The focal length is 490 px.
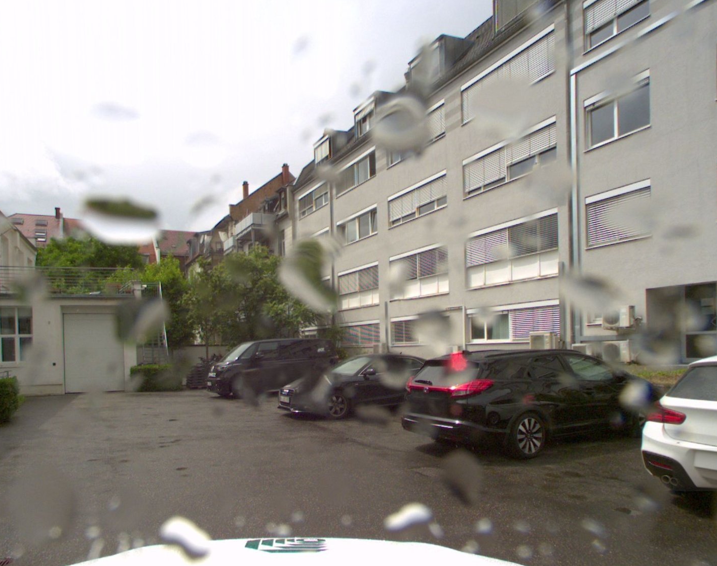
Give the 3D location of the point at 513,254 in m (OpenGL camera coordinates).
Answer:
(5.58, 0.93, -19.94)

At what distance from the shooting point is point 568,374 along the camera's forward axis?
292 inches

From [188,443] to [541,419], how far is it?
17.5 ft

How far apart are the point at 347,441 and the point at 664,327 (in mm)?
11942

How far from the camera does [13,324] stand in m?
22.1

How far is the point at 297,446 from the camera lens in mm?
7455

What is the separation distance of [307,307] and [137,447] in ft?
63.7

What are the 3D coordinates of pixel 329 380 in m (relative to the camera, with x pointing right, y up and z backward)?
(-0.68, -2.10, -10.53)

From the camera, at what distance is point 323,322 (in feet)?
105

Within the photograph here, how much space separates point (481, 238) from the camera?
832 inches

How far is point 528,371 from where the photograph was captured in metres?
7.19

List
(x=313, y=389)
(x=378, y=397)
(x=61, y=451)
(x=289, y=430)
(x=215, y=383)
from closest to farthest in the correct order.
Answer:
(x=61, y=451) → (x=289, y=430) → (x=313, y=389) → (x=378, y=397) → (x=215, y=383)

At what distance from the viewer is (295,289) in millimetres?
27648

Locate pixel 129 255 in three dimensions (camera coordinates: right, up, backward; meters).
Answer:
(-23.77, 2.93, -48.54)

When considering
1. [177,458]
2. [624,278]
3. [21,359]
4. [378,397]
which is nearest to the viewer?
[177,458]

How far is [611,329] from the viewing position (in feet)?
53.7

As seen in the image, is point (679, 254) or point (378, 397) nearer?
point (378, 397)

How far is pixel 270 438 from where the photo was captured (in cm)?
811

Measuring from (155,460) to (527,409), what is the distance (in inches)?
202

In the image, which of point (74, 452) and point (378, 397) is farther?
point (378, 397)

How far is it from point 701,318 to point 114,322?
829 inches

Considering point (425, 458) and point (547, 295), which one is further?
point (547, 295)

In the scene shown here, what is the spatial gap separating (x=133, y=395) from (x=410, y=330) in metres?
13.5
